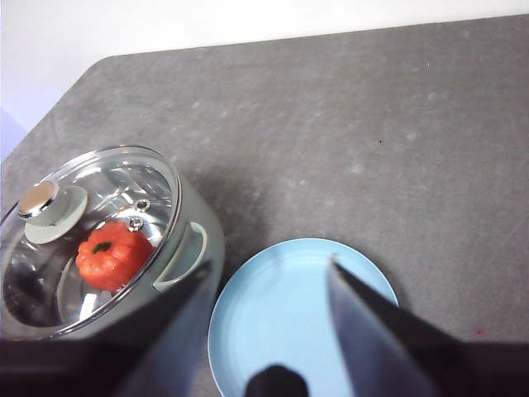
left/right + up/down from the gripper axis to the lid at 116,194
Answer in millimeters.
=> Left by 201 millimeters; down by 102 millimeters.
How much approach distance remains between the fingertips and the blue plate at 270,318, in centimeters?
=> About 22.2 centimeters.
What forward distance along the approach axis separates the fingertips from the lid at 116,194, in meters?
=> About 0.343 meters.
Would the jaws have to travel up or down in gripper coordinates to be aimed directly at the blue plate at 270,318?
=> Down.
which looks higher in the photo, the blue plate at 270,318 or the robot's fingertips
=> The robot's fingertips.
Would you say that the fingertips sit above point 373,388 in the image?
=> Yes.
